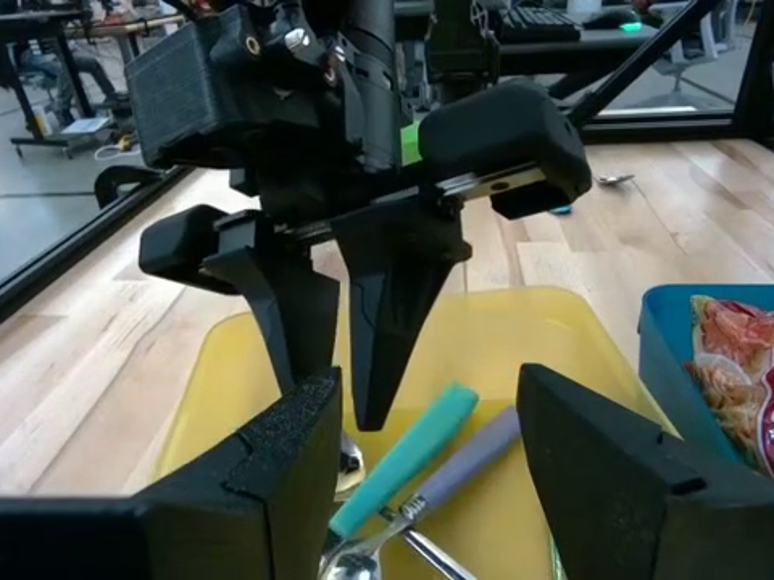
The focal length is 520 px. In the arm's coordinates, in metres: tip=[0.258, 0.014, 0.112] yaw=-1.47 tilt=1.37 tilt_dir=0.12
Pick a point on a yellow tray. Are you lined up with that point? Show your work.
Yellow tray: at (492, 331)
Spot straight below the gripper: below the picture
Offset right in the picture ≈ 0.039 m
Offset up in the picture ≈ 0.140 m
Picture right, in the arm's axes = (cos(yaw), sin(yaw)) = (cos(-1.47), sin(-1.47)) = (0.101, -0.995)
Picture up, in the arm's axes = (-sin(yaw), cos(yaw)) = (0.995, 0.101)
Move = offset right × picture right + offset up × picture up = 0.039 × (0.101, -0.995) + 0.140 × (0.995, 0.101) = (0.143, -0.025) m
Target = tip + move = (0.258, 0.014) + (0.143, -0.025) = (0.401, -0.011) m
Length of the move = √(0.143² + (-0.025)²) = 0.145 m
Lined up (within 0.02 m)? 0.145 ≥ 0.02, so no
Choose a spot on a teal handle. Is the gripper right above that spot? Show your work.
Teal handle: at (431, 434)
Spot straight below the gripper: below the picture
Offset right in the picture ≈ 0.004 m
Offset up in the picture ≈ 0.087 m
Picture right, in the arm's axes = (cos(yaw), sin(yaw)) = (cos(-1.47), sin(-1.47)) = (0.101, -0.995)
Picture up, in the arm's axes = (-sin(yaw), cos(yaw)) = (0.995, 0.101)
Move = offset right × picture right + offset up × picture up = 0.004 × (0.101, -0.995) + 0.087 × (0.995, 0.101) = (0.087, 0.005) m
Target = tip + move = (0.258, 0.014) + (0.087, 0.005) = (0.345, 0.019) m
Length of the move = √(0.087² + 0.005²) = 0.087 m
Lined up (within 0.02 m)? 0.087 ≥ 0.02, so no
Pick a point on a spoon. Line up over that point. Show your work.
Spoon: at (416, 508)
Spot straight below the gripper: below the picture
Offset right in the picture ≈ -0.005 m
Offset up in the picture ≈ 0.059 m
Picture right, in the arm's axes = (cos(yaw), sin(yaw)) = (cos(-1.47), sin(-1.47)) = (0.101, -0.995)
Picture up, in the arm's axes = (-sin(yaw), cos(yaw)) = (0.995, 0.101)
Move = offset right × picture right + offset up × picture up = -0.005 × (0.101, -0.995) + 0.059 × (0.995, 0.101) = (0.058, 0.011) m
Target = tip + move = (0.258, 0.014) + (0.058, 0.011) = (0.316, 0.025) m
Length of the move = √(0.058² + 0.011²) = 0.059 m
Lined up already (within 0.02 m)? 0.059 ≥ 0.02, so no
